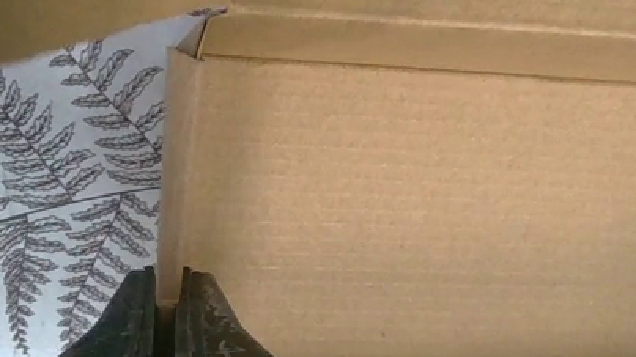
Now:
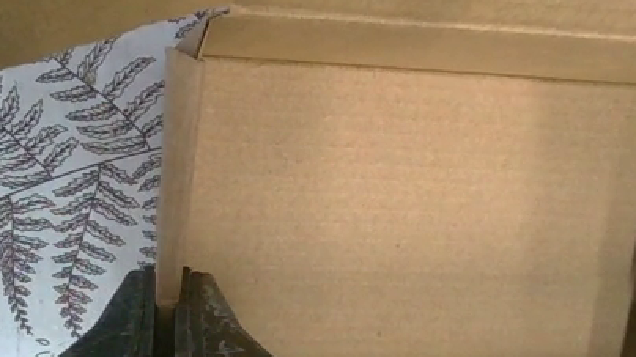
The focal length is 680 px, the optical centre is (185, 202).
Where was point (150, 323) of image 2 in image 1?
on the gripper
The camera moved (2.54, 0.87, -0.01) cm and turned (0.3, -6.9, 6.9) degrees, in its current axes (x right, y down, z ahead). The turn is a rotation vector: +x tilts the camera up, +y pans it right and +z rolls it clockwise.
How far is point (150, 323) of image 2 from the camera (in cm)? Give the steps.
Same point in image 1: it moves with the camera, so can't triangulate
Depth: about 10.7 cm
